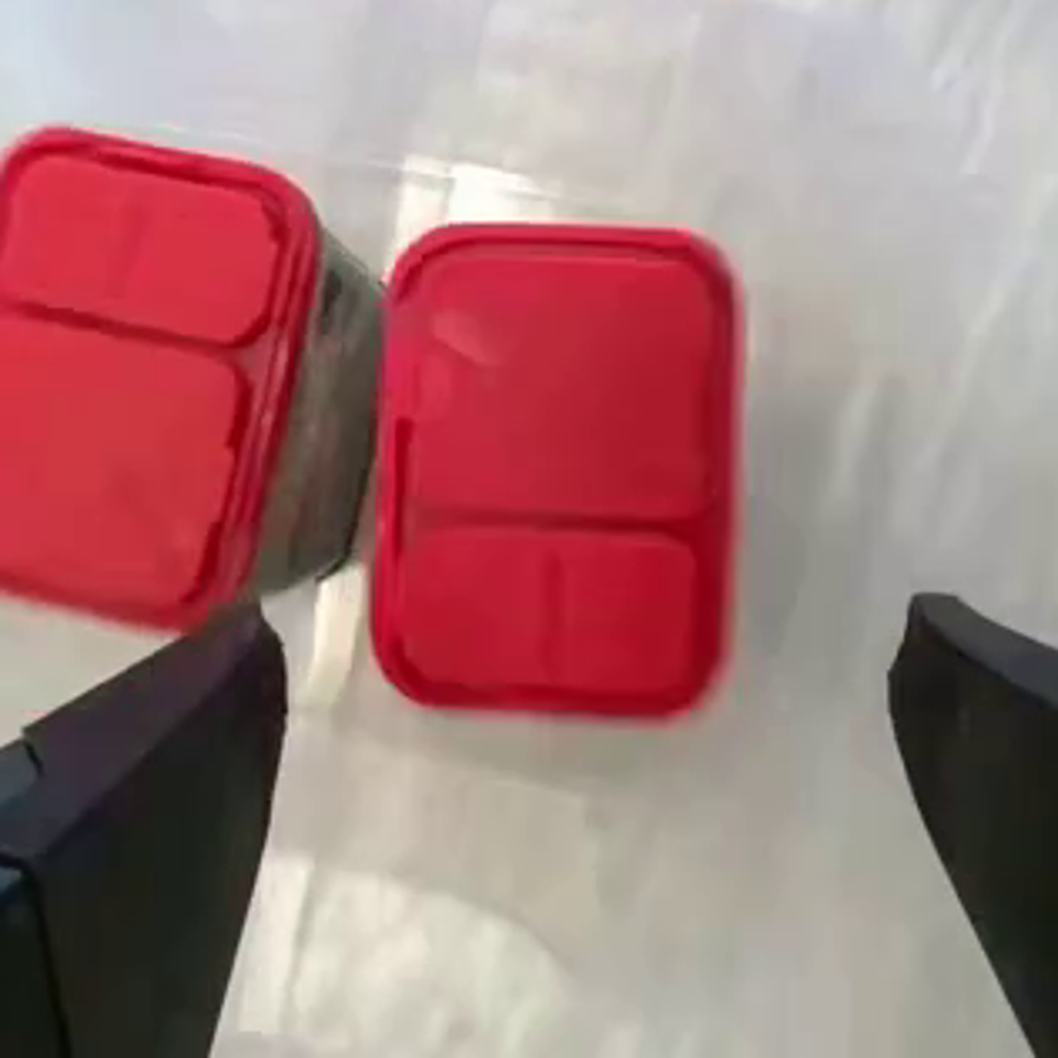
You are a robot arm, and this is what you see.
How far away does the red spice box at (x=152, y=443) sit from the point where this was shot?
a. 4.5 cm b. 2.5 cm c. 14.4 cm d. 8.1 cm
c
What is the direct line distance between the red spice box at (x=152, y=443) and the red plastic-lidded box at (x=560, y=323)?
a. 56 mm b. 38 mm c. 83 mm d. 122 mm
a
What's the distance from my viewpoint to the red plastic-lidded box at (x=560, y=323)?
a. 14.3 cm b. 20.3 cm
a
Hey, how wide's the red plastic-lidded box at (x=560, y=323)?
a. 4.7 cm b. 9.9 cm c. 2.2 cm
a
